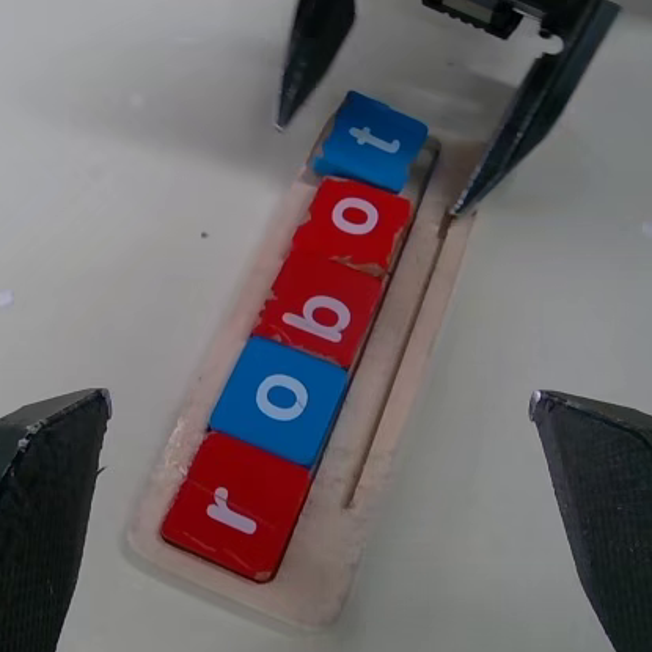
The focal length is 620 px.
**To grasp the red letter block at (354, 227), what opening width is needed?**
It measures about 3.0 centimetres.

